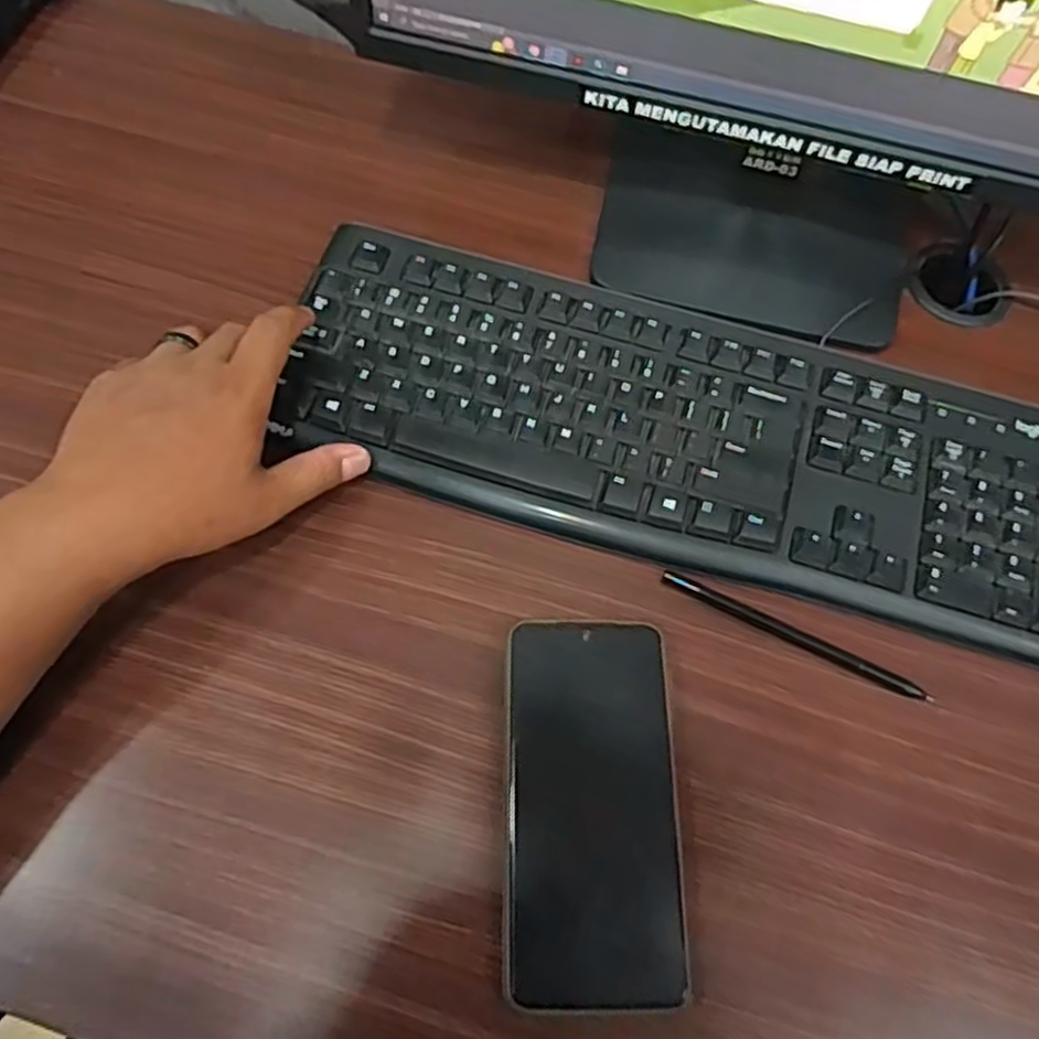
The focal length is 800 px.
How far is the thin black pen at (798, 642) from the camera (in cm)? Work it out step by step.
Opposite edges: (662, 573), (929, 700)
Physical size across the line of sight ≈ 14.8 cm
Apparent size = √((929 − 662)² + (700 − 573)²) = 296 px
Distance = focal length × physical size ÷ apparent size = 800 × 14.8 ÷ 296 = 40.0 cm
